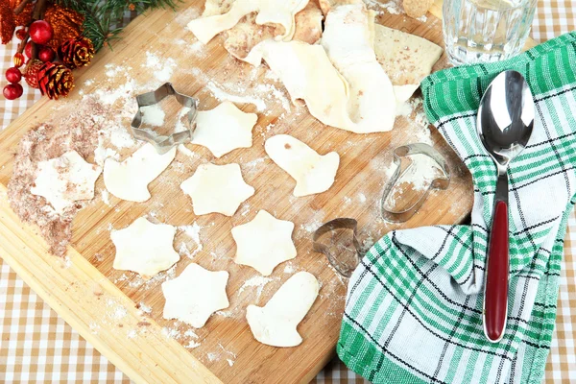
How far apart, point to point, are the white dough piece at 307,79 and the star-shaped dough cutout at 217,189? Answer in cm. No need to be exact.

11 cm.

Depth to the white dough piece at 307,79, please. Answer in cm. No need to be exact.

89 cm.

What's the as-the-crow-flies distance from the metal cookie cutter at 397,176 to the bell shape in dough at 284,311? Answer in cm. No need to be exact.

14 cm.

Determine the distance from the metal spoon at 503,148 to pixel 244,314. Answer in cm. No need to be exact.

23 cm.

